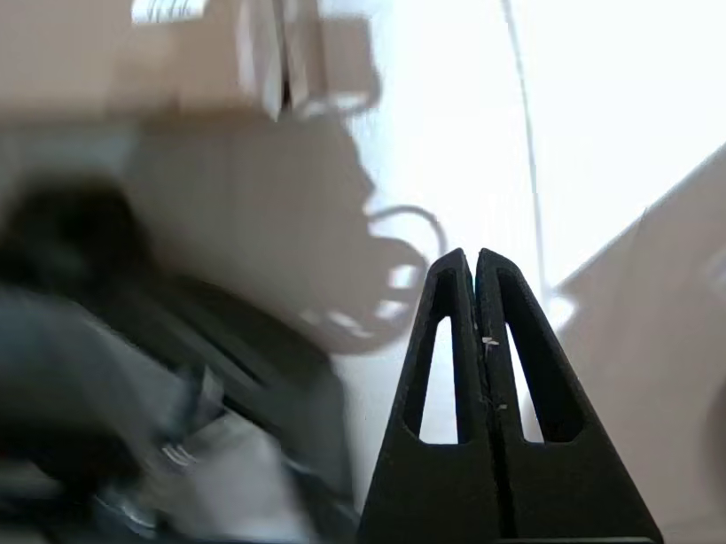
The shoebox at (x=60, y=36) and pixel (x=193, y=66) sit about 86 millimetres from each other.
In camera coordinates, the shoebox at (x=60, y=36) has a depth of 380 millimetres.
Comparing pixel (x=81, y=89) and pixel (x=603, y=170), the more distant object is pixel (x=603, y=170).
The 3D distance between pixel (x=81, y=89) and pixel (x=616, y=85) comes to 415 millimetres.
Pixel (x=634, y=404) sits 604 millimetres from the camera.
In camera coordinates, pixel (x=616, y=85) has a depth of 484 millimetres.
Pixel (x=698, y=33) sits 455 millimetres from the camera.
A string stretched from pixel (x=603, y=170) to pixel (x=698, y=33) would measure 135 millimetres.
